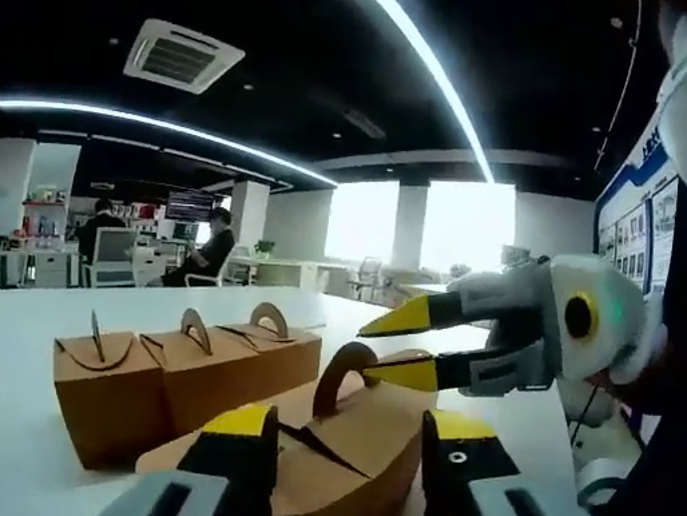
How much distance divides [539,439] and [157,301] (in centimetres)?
90.0

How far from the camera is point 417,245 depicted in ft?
15.106

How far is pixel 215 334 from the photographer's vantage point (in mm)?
265

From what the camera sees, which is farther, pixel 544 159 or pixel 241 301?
pixel 544 159

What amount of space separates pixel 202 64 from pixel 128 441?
2.607 meters

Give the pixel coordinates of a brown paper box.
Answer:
(342, 463)

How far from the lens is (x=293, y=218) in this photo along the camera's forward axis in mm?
5948

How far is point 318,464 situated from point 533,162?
13.692 feet

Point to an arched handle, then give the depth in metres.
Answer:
(340, 376), 0.159 metres

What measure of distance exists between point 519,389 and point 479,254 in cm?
438.5

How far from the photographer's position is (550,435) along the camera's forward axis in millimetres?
232

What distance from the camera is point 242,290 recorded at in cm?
107.5

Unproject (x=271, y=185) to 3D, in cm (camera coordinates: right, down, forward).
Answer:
(-155.9, -161.6, 592.9)

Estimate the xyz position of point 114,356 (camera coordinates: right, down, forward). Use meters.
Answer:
(-0.184, 0.073, 0.160)

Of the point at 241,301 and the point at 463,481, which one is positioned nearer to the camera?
the point at 463,481

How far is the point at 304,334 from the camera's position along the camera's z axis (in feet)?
1.079

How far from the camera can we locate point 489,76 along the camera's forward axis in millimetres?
1920

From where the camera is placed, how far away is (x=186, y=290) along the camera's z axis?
0.892 metres

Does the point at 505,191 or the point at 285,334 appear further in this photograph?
the point at 505,191
